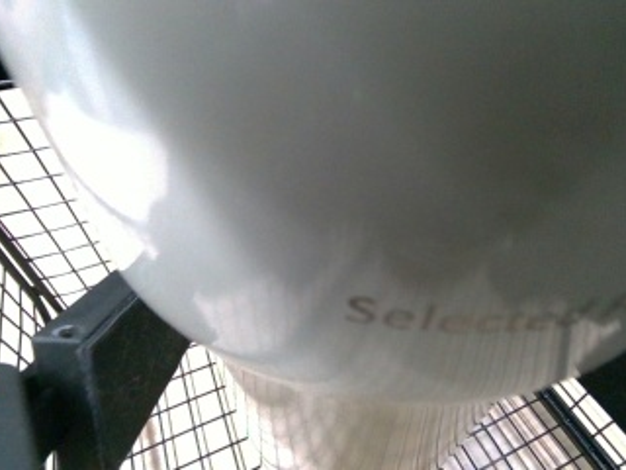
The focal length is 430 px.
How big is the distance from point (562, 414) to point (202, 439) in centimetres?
16.0

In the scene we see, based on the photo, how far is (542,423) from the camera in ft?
0.61

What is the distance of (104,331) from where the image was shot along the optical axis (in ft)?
0.21

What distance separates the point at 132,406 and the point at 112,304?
1.8 centimetres

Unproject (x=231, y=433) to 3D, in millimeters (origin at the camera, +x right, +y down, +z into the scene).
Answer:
(-35, 87, 186)

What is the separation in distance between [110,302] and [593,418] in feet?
0.69

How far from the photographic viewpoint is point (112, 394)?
6.7 centimetres

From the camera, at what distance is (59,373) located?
62 mm

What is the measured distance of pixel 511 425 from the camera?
0.610 feet

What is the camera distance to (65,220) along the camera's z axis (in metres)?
0.28

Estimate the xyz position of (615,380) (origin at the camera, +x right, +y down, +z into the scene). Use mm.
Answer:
(53, 26, 73)

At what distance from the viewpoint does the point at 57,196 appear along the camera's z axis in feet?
0.98

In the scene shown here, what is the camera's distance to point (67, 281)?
245 millimetres

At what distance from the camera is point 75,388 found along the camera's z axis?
62 mm

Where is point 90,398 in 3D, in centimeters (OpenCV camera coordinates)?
(-3.2, 2.4, 6.3)
